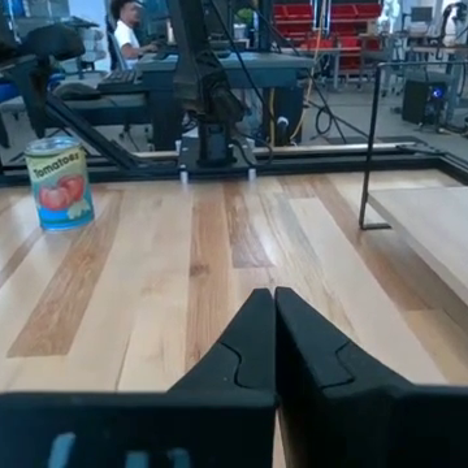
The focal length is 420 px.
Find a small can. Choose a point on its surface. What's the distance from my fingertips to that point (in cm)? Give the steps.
Where the fingertips would meet: at (267, 308), depth ~ 10.9 cm
Small can: at (55, 155), depth ~ 48.1 cm
Ahead = object depth - fingertip depth = 48.1 - 10.9 = 37.2 cm
Right of the fingertips ~ -20.7 cm
Down from the fingertips ~ -11.1 cm
Distance = sqrt(ahead**2 + right**2 + down**2) = sqrt(37.2**2 + (-20.7)**2 + (-11.1)**2) = 44.0 cm
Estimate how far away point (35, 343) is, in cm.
32.5
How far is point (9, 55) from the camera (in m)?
0.44
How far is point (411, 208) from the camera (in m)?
0.44
